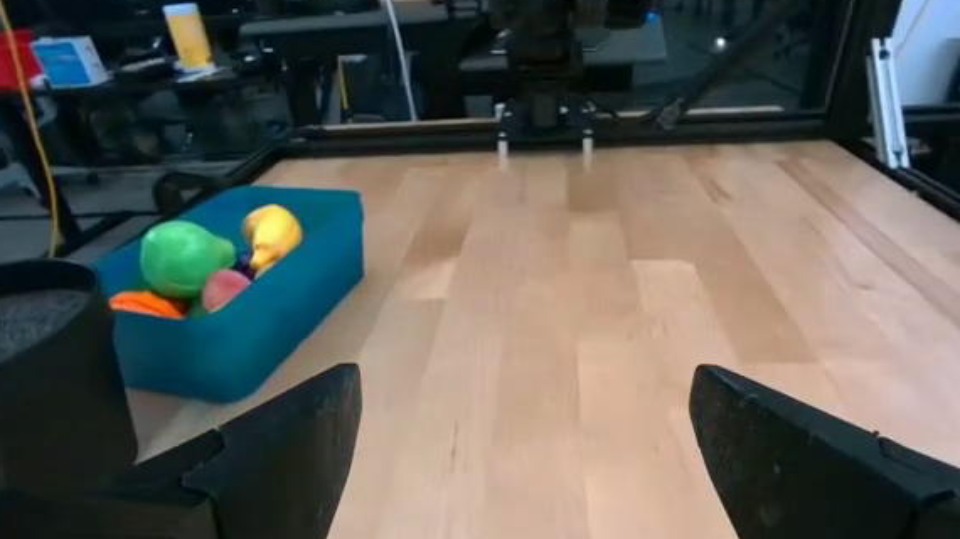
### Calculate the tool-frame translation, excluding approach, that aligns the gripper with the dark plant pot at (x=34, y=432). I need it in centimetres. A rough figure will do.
21 cm left, 8 cm down

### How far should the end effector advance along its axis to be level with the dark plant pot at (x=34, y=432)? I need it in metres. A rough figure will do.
0.11 m

